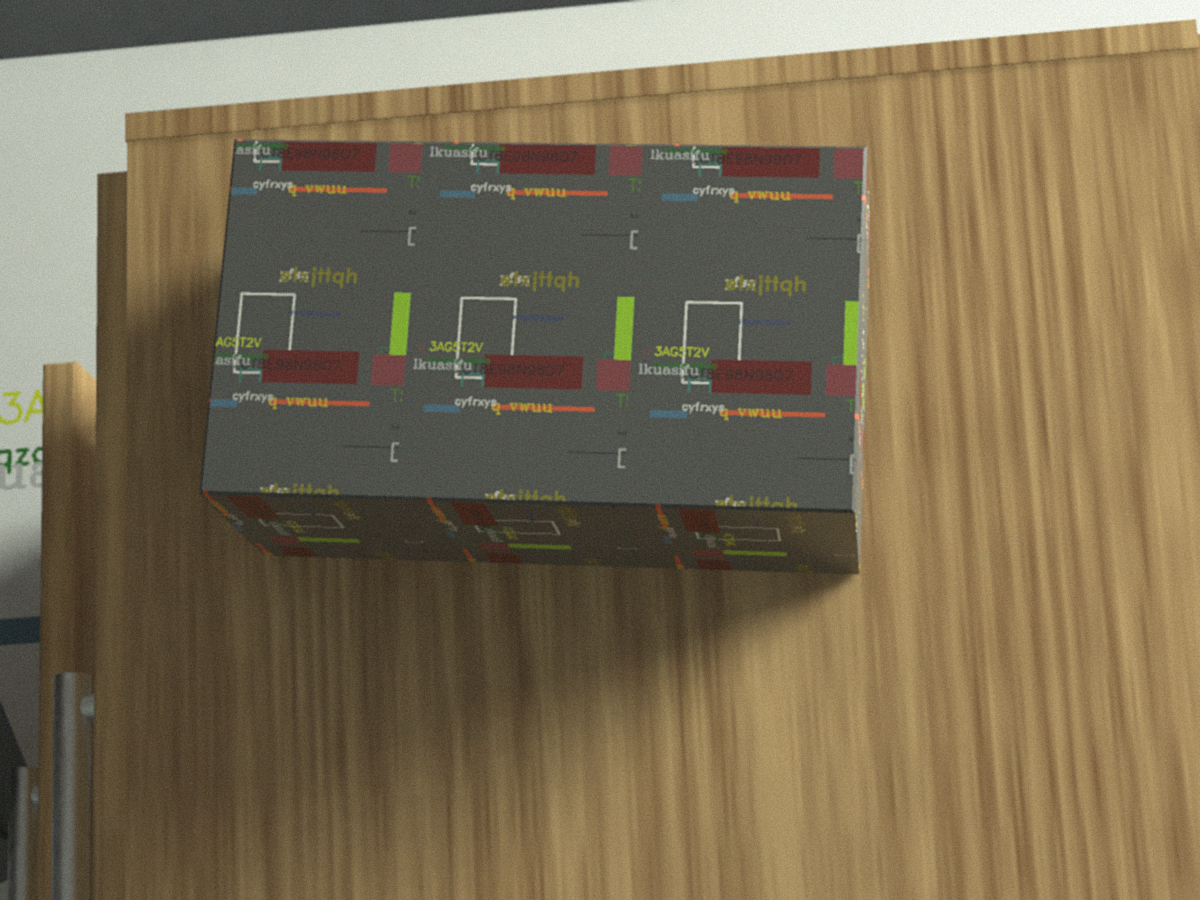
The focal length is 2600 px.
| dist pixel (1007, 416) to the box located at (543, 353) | 13 cm. |
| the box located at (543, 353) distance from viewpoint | 62 cm. |
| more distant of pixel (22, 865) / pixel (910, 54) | Pixel (22, 865). |
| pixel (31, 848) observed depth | 93 cm. |
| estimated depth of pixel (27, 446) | 107 cm. |
